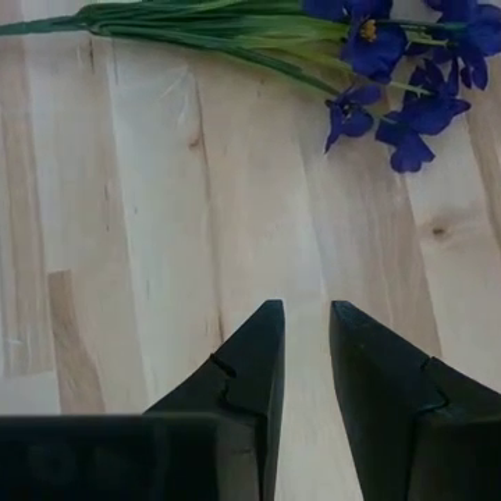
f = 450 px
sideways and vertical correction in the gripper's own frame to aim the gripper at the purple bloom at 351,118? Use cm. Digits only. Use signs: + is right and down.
(2.4, -3.9)
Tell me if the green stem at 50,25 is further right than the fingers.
no
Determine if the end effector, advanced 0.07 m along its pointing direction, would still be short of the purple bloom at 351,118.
yes
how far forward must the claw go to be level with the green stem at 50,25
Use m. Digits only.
0.160
